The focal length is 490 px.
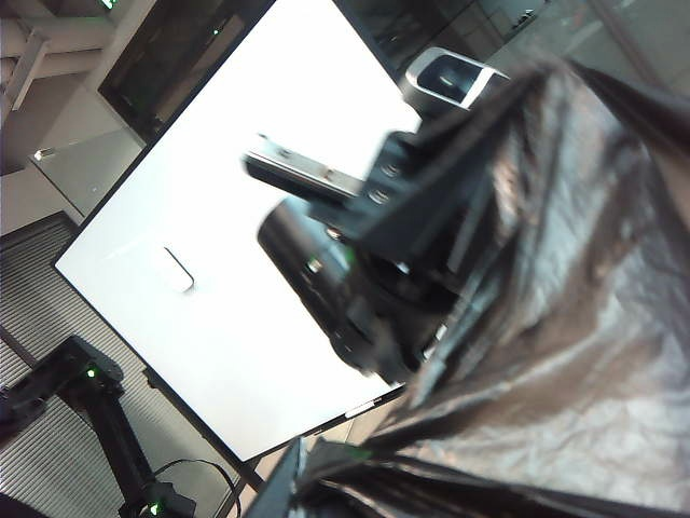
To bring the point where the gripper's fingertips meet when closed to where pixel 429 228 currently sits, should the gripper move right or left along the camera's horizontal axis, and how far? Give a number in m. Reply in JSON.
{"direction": "right", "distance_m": 0.037}

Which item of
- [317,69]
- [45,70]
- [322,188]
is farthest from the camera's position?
[45,70]

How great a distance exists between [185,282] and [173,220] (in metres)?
0.17

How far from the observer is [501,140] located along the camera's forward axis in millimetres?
150

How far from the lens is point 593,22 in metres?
2.42

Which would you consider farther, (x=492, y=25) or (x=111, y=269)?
(x=492, y=25)

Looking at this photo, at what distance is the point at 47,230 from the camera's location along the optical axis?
2809 millimetres

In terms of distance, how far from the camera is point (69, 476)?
7.779ft

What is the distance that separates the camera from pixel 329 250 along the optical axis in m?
0.27

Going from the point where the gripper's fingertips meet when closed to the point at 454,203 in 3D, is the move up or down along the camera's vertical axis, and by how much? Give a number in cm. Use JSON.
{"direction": "up", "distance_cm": 5.6}

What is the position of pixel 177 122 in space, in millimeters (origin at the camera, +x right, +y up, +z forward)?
(-409, 317, 1157)

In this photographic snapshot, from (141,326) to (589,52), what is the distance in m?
2.41

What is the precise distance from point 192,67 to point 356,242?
3177mm

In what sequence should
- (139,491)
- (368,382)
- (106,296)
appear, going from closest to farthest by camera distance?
1. (139,491)
2. (368,382)
3. (106,296)

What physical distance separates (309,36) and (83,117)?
8.005 ft

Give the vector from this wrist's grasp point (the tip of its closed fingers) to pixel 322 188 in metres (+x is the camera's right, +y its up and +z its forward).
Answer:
(-0.003, 0.065, 0.104)

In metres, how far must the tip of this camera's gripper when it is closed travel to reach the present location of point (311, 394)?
1.27

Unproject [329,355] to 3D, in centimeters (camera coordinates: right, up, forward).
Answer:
(-5.5, -24.8, 123.6)

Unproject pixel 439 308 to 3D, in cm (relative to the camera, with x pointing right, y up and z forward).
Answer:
(3.8, -2.2, 21.3)

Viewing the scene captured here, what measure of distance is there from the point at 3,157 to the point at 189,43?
1292 millimetres

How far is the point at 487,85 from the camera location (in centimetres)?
23.3

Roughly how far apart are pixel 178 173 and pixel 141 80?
229.5 cm

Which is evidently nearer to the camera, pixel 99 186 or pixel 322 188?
pixel 322 188

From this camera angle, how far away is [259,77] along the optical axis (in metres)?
1.04

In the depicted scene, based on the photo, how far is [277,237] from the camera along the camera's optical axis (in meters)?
0.28

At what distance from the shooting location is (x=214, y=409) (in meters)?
1.46

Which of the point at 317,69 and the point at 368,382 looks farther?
the point at 368,382
